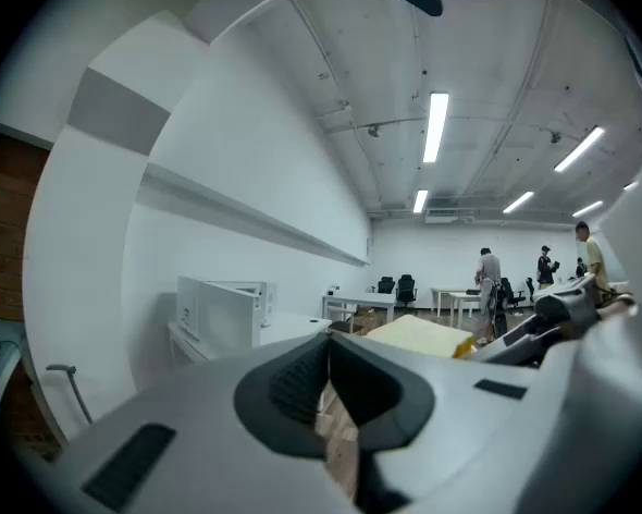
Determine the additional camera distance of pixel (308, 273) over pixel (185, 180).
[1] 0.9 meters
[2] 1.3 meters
[2]
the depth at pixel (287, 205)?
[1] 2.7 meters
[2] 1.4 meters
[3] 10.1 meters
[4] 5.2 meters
[2]
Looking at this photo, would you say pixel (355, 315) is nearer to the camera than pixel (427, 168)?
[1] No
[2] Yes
[1]
